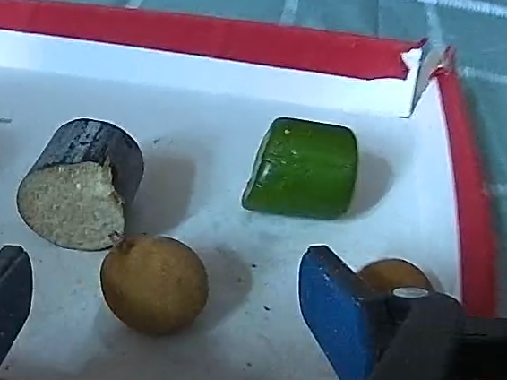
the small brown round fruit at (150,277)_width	3 cm.
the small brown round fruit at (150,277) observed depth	17 cm.
